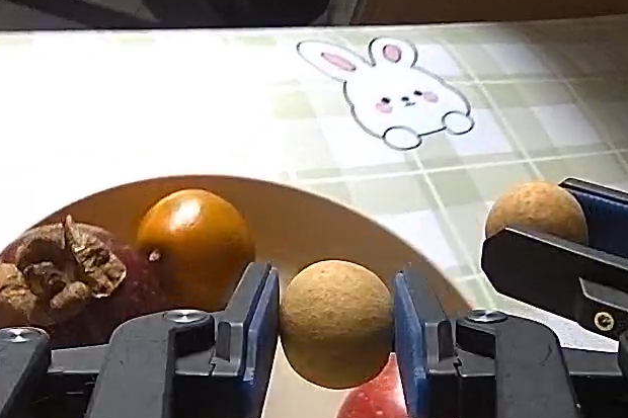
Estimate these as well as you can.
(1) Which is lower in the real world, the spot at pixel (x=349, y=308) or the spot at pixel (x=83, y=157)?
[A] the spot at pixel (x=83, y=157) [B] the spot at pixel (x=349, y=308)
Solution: A
